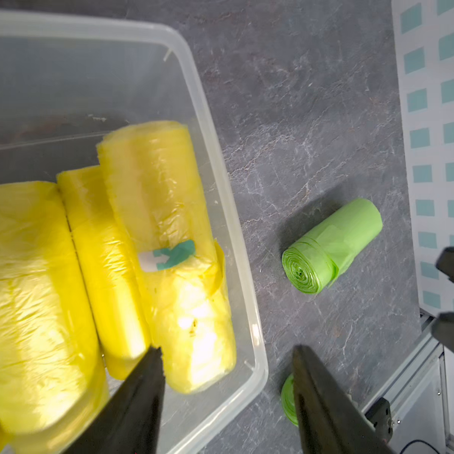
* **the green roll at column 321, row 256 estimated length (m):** 0.132
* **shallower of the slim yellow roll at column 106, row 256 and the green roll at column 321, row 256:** slim yellow roll
